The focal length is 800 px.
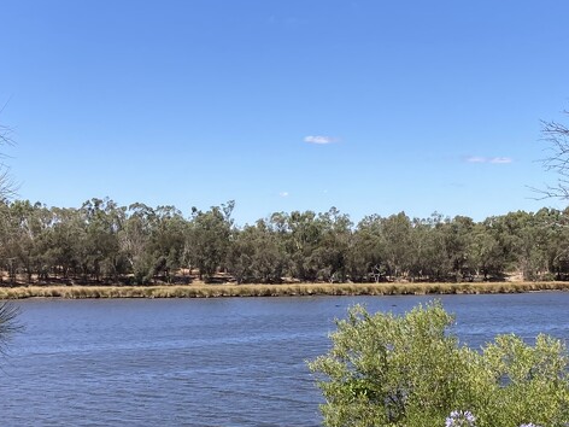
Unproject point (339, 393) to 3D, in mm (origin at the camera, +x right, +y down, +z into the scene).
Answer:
(777, 2544, 11007)

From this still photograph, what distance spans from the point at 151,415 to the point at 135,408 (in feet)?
5.30

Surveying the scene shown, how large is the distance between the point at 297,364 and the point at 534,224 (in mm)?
23227

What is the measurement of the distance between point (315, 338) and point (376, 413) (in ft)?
121

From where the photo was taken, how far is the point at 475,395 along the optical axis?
10.2m

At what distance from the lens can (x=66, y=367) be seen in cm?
3752

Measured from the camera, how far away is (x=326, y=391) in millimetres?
11206

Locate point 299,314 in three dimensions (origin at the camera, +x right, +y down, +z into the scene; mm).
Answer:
(1391, 8993, 70103)

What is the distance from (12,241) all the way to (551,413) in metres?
6.86

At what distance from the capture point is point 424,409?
10351 mm

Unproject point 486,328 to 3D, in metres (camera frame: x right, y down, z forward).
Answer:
(11.92, 6.80, 45.84)

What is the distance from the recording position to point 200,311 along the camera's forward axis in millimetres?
75849

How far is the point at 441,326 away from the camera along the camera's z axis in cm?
1093

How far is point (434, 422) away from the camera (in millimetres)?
9872

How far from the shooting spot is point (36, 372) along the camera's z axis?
36.0 metres

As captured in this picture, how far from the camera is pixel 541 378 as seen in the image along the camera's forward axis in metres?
10.5

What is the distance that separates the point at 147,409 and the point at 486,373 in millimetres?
17858
